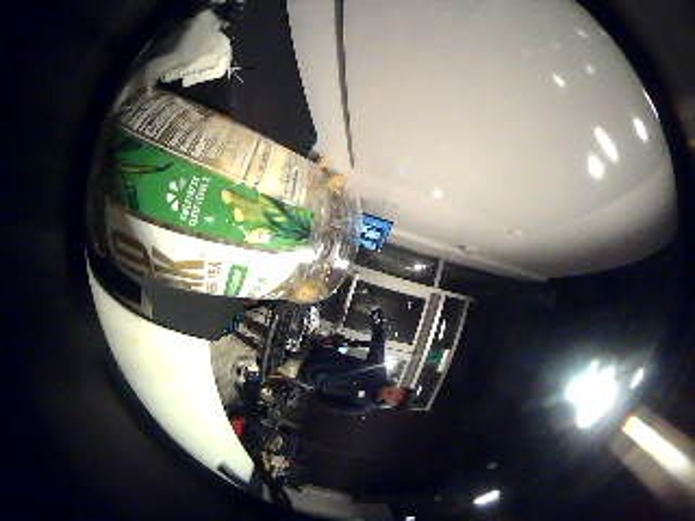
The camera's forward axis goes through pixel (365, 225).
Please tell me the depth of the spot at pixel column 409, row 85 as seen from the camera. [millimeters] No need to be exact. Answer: 384 millimetres
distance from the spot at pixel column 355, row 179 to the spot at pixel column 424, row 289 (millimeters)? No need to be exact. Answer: 1805 millimetres
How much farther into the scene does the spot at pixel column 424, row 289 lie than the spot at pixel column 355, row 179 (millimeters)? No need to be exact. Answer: 1120 millimetres
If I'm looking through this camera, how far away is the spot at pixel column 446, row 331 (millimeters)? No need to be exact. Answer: 2286 millimetres
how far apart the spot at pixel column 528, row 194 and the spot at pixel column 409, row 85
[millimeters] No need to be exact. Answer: 665 millimetres
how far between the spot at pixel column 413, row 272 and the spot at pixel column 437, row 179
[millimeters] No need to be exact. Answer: 1937 millimetres
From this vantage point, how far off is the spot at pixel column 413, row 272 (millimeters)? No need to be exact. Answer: 2414 millimetres
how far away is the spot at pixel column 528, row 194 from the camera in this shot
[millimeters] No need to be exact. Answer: 573 millimetres
